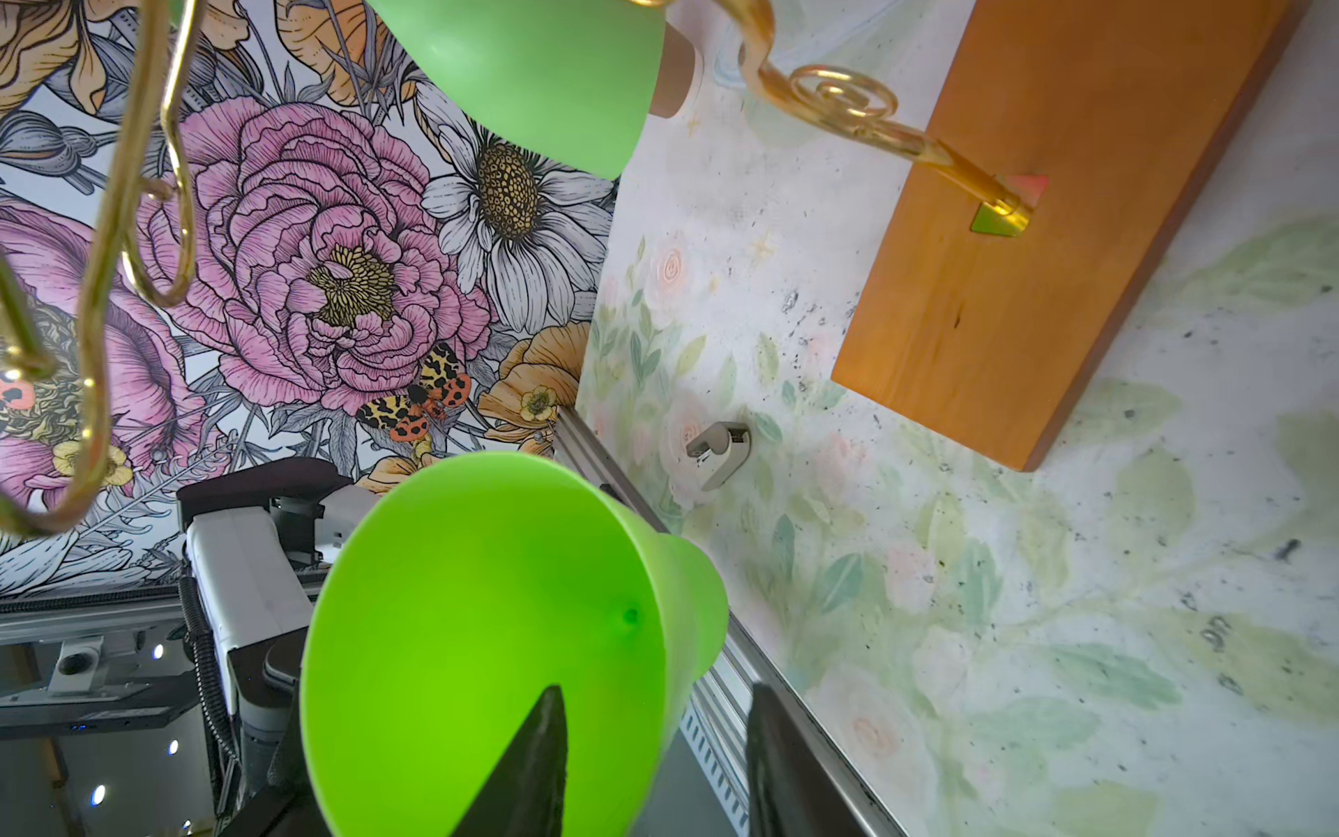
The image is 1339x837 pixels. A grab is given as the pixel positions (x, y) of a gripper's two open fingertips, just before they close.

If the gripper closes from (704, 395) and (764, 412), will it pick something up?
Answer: No

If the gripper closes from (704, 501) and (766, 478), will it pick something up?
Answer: No

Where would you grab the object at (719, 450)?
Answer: [[711, 410], [748, 486]]

